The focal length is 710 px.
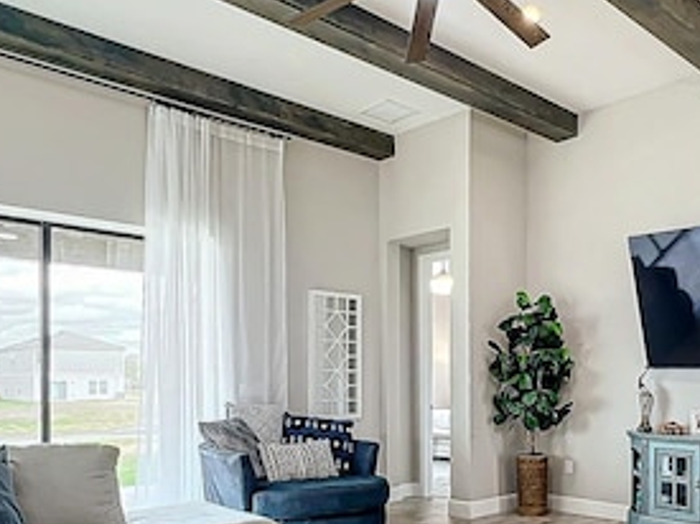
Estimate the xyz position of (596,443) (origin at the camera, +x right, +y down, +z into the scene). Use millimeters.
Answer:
(2035, 1489, 5459)

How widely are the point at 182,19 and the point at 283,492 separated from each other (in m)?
2.96

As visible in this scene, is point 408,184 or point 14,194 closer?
point 14,194

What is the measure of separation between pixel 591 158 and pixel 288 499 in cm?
364

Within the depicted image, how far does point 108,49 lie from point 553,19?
2.83m

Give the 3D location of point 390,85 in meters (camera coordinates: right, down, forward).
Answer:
(0.36, -1.27, 5.63)

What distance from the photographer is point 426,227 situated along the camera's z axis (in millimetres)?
6349

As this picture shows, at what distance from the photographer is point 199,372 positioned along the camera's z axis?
5.46 metres

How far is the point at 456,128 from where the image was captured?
6126 millimetres

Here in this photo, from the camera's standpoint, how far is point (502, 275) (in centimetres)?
607

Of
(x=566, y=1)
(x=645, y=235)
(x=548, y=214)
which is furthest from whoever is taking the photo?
(x=548, y=214)

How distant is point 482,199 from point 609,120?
1.19 meters

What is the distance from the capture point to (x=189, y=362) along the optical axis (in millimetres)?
5432

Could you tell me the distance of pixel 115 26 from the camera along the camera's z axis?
4957 mm

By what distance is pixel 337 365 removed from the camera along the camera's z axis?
21.0 feet

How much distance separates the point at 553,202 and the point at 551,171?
27cm

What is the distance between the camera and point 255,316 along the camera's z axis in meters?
5.85

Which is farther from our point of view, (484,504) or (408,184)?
(408,184)

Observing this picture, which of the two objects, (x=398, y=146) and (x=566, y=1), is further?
(x=398, y=146)

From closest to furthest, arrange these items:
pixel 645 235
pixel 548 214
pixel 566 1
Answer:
pixel 566 1, pixel 645 235, pixel 548 214

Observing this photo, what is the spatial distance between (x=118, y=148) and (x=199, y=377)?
169cm

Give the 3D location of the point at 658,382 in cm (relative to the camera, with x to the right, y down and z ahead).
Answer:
(237, 92, 511)

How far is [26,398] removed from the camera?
5.21m
